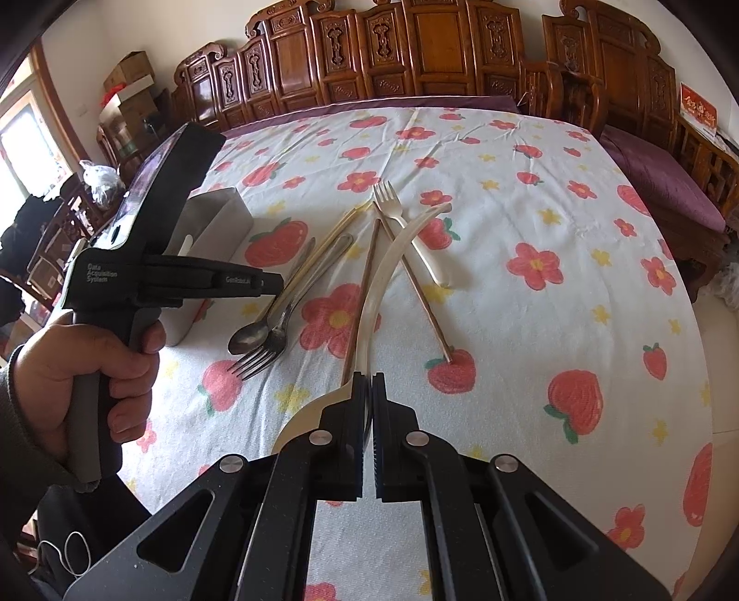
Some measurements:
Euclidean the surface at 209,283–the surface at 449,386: 16 cm
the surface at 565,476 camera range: 13 cm
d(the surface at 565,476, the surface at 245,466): 18 cm
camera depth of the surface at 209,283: 12 cm
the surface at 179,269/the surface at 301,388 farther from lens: the surface at 301,388
